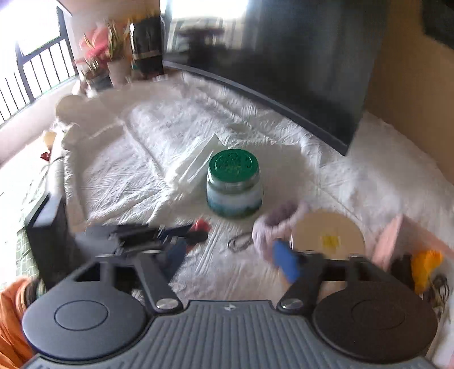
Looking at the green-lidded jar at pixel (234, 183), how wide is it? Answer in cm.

about 7 cm

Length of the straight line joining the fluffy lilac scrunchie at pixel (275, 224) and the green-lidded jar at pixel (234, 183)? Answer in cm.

about 7 cm

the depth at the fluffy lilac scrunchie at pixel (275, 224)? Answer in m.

about 0.25 m

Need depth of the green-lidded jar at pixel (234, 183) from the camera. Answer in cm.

about 26 cm

